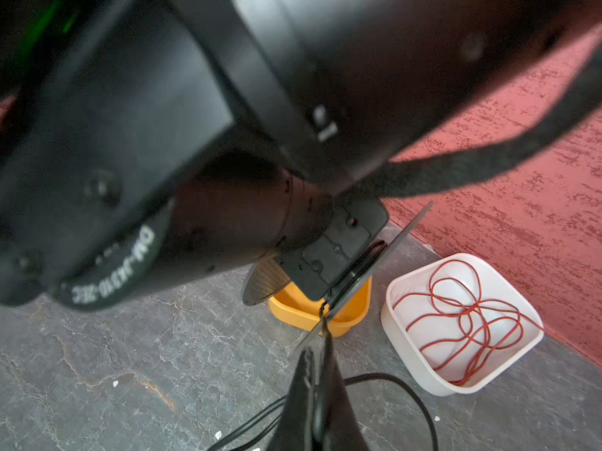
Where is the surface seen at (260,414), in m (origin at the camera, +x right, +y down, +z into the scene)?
(-0.050, 0.222, 0.328)

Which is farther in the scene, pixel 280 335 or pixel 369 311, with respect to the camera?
pixel 369 311

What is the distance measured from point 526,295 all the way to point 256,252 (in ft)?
2.026

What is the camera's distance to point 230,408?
329 millimetres

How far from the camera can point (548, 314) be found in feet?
1.533

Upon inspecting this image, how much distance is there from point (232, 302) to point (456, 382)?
0.359 m

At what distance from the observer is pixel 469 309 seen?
17.70 inches

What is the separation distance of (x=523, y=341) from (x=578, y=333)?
0.167 meters

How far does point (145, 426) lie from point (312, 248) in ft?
1.055

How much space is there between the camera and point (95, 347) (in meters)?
0.358

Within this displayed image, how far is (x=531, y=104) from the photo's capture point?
0.361 meters

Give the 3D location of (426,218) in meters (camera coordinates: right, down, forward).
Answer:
(0.287, -0.016, 0.566)

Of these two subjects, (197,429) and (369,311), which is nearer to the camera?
(197,429)

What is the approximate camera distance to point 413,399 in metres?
0.358

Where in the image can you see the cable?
(405, 385)

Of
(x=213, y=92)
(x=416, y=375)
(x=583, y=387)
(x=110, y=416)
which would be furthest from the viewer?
(x=583, y=387)

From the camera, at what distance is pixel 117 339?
1.204ft

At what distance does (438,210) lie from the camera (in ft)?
1.758
